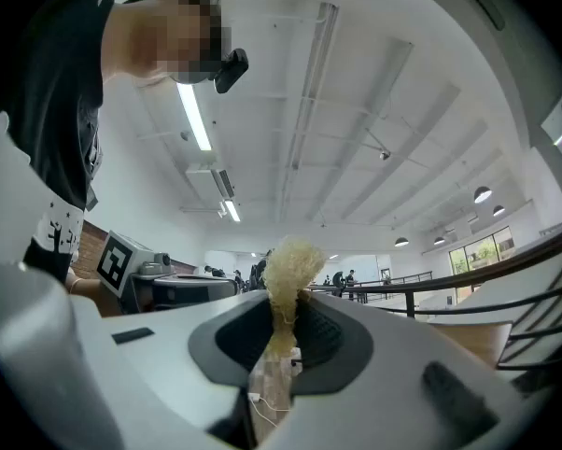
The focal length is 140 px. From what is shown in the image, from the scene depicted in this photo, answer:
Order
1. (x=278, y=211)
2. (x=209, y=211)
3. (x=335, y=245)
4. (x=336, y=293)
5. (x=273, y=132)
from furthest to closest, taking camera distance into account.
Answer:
(x=335, y=245), (x=278, y=211), (x=209, y=211), (x=273, y=132), (x=336, y=293)

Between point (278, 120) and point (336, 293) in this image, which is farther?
point (278, 120)

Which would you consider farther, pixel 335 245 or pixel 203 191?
pixel 335 245

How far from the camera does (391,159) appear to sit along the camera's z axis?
9.434ft

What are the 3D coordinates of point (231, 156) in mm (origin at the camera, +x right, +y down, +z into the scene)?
(-1100, -1496, 2794)

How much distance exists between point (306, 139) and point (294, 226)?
3744 mm

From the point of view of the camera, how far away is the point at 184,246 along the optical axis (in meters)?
3.90

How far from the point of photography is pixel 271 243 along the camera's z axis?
216.05 inches

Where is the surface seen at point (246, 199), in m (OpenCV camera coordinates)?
(-1.071, -0.803, 4.299)

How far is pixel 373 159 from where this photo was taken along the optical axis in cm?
296.9

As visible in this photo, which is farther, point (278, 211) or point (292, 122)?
point (278, 211)

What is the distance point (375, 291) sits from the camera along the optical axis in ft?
4.15

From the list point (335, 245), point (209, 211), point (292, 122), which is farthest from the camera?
point (335, 245)

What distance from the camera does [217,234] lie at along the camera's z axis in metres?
5.36

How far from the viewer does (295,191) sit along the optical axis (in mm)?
4140

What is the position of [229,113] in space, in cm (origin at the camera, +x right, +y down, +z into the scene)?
(-90.5, -191.3, 194.9)

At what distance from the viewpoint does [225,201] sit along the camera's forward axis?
327.9 centimetres

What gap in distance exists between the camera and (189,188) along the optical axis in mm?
3303

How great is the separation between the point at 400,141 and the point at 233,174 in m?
4.09

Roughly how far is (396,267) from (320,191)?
5.41m

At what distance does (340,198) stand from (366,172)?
54.21 inches

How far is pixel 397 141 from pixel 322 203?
111.01 inches

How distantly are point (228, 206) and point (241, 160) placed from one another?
1.26 metres
